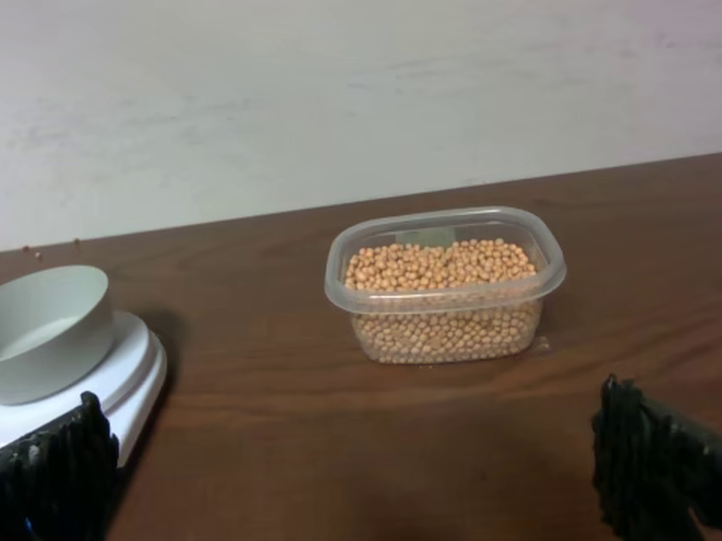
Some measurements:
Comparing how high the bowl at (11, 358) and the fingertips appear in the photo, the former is higher.
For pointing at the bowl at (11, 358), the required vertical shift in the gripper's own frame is down.
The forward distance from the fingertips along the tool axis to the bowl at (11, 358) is 17 centimetres.
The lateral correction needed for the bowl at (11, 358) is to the left.
